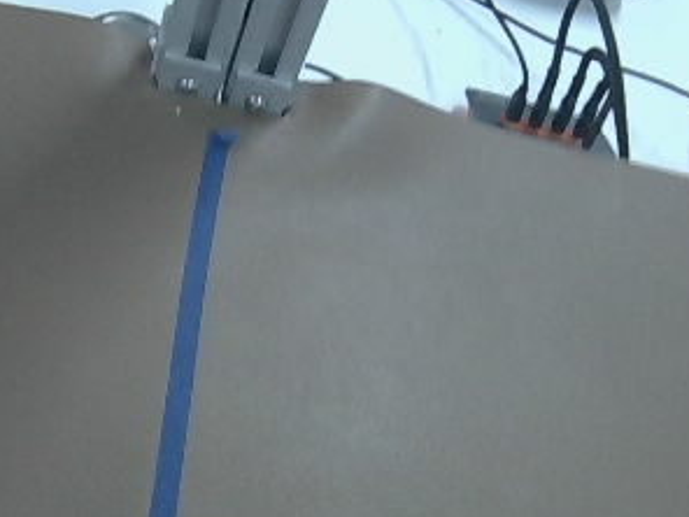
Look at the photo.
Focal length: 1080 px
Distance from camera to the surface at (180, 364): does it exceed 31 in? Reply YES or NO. NO.
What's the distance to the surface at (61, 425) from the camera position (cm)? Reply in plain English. The surface at (61, 425) has a depth from the camera of 40.9 cm.
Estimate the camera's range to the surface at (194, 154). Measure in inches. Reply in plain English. The surface at (194, 154) is at a depth of 19.4 in.
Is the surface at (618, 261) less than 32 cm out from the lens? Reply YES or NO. NO.
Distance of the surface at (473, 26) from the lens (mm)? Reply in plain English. Seen from the camera, the surface at (473, 26) lies at a depth of 752 mm.
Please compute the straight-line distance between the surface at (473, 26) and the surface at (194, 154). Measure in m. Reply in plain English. Taking depth into account, the surface at (473, 26) and the surface at (194, 154) are 0.324 m apart.
